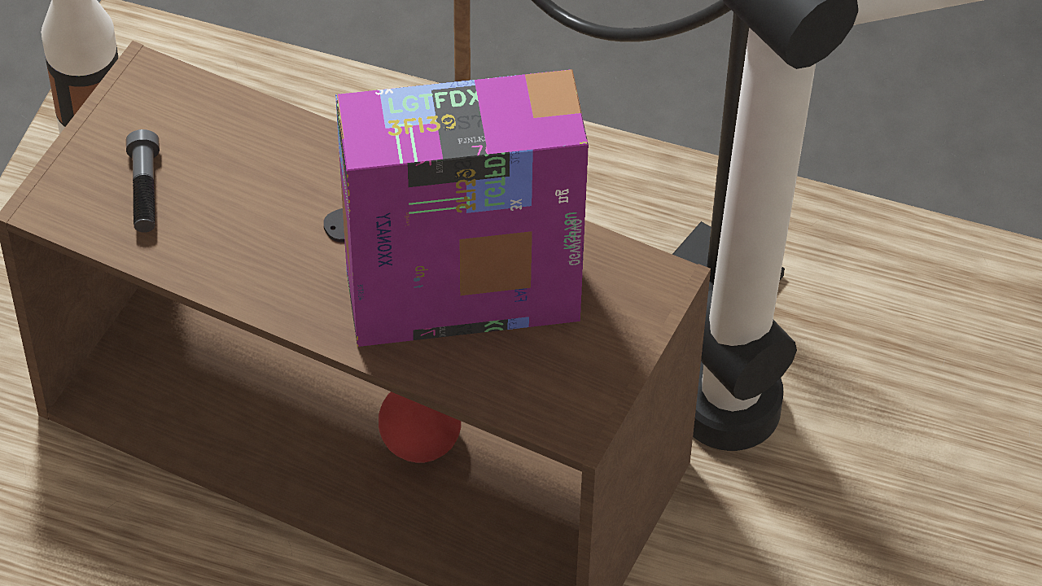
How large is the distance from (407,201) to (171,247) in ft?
0.831

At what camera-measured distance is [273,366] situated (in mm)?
2331

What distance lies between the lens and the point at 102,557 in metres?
2.232

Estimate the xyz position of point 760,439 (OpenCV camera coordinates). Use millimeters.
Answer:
(192, 117, 2293)

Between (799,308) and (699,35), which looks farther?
(699,35)

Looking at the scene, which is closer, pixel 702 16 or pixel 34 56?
pixel 702 16

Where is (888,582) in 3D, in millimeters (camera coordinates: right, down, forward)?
(286, 225, 2227)

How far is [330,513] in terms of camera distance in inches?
88.47

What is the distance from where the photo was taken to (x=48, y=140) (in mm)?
2484

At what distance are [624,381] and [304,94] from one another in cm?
60.9

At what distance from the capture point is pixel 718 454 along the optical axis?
229.6cm

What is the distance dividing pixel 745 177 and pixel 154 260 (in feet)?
1.423

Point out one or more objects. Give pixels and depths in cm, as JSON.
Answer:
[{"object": "box", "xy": [463, 206], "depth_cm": 192.7}]

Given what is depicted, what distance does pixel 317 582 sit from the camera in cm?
222.1

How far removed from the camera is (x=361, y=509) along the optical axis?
225.0 centimetres

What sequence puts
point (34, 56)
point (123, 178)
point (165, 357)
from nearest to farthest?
point (123, 178)
point (165, 357)
point (34, 56)

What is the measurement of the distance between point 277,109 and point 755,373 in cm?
42.2

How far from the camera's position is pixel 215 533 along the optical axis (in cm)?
224.7
